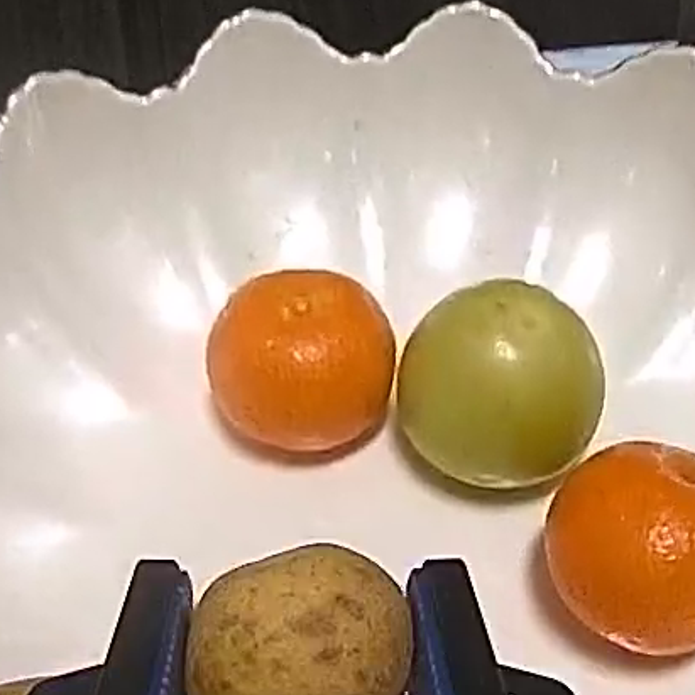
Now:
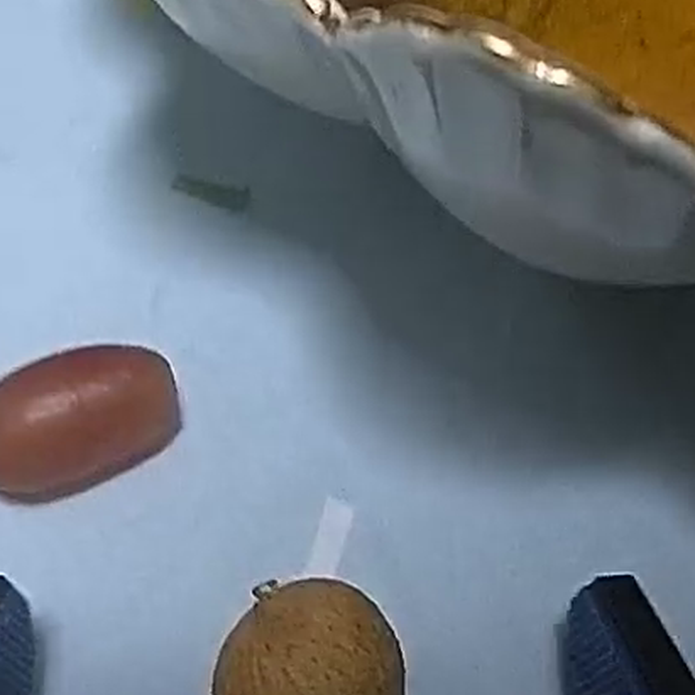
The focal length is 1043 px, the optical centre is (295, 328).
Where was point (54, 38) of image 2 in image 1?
out of view
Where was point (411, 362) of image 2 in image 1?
out of view
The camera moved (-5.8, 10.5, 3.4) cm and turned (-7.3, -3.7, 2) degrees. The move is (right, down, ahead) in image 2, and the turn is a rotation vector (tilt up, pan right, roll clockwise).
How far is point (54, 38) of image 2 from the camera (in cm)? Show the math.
In image 1: out of view, so can't triangulate
Depth ≈ 21.0 cm
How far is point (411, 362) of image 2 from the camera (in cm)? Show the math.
In image 1: out of view, so can't triangulate
Depth ≈ 15.2 cm
